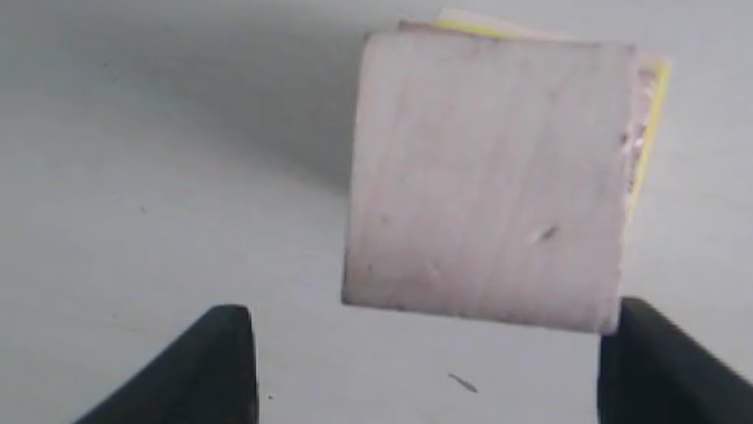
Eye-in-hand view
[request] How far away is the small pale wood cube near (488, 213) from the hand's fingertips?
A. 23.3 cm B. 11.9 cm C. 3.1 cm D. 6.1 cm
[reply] C
